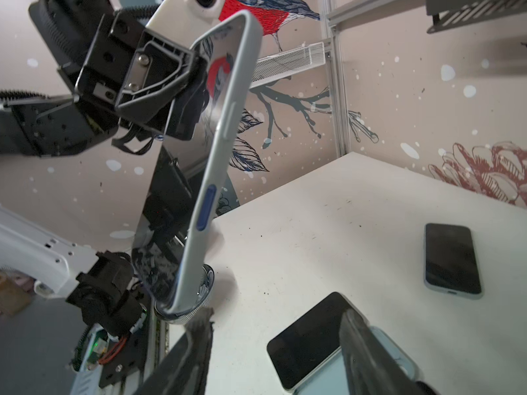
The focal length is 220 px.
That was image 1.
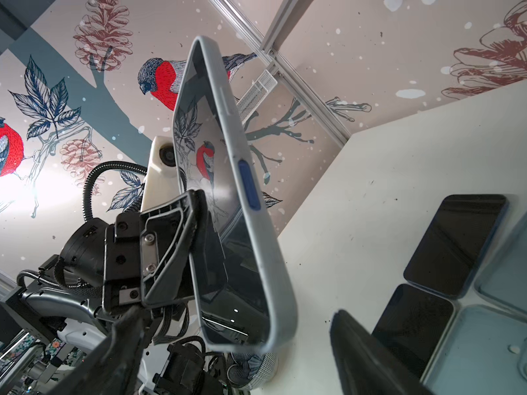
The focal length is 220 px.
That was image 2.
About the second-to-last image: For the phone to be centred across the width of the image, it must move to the left.
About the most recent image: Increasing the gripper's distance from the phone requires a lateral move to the left.
